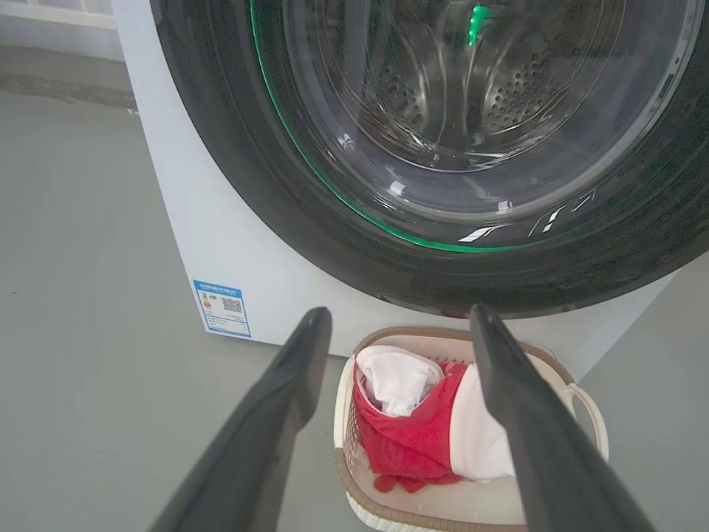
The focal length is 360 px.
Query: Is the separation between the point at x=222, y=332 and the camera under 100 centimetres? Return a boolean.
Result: True
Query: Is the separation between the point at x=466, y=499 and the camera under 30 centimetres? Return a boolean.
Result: False
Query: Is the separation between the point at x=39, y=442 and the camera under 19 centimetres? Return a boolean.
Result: False
